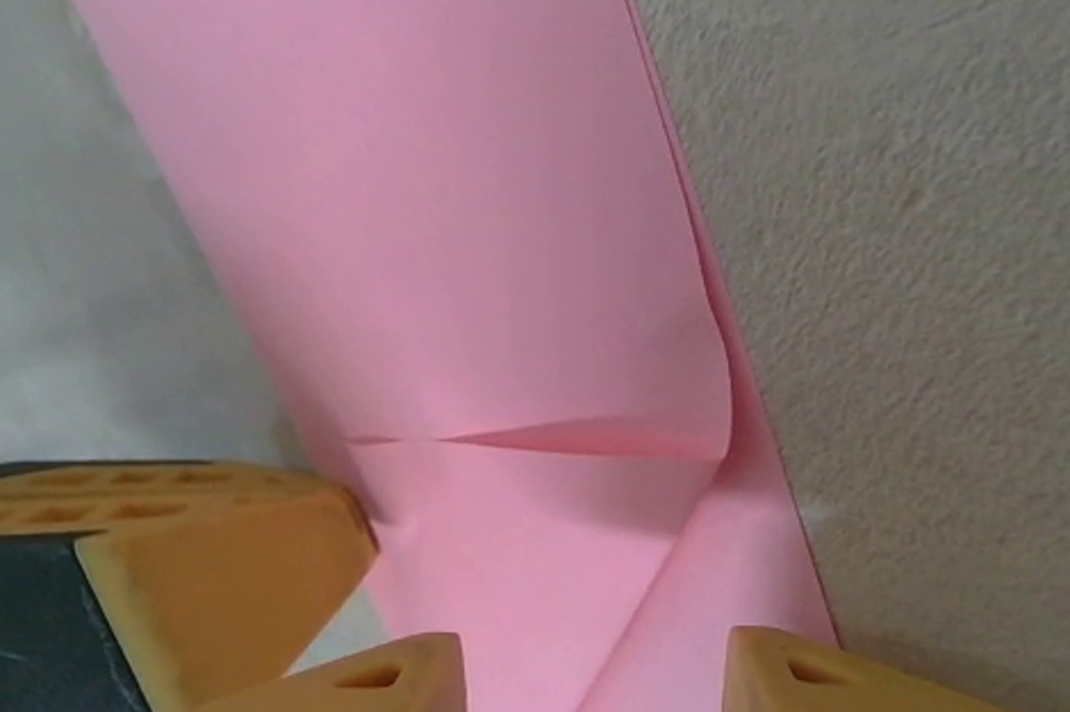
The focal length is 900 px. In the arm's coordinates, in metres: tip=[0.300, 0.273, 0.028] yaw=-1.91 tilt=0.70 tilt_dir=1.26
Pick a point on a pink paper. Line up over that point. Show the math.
Pink paper: pixel (360, 21)
Spot straight below the gripper: (690, 585)
Offset right in the picture ≈ -0.048 m
Offset up in the picture ≈ 0.059 m
Picture right, in the arm's axes = (cos(yaw), sin(yaw)) = (cos(-1.91), sin(-1.91)) = (-0.333, -0.943)
Picture up, in the arm's axes = (-sin(yaw), cos(yaw)) = (0.943, -0.333)
Move = offset right × picture right + offset up × picture up = -0.048 × (-0.333, -0.943) + 0.059 × (0.943, -0.333) = (0.072, 0.026) m
Goal = tip + move = (0.300, 0.273) + (0.072, 0.026) = (0.372, 0.299) m
Distance to move = √(0.072² + 0.026²) = 0.077 m
Lined up already (within 0.02 m)? 0.077 ≥ 0.02, so no
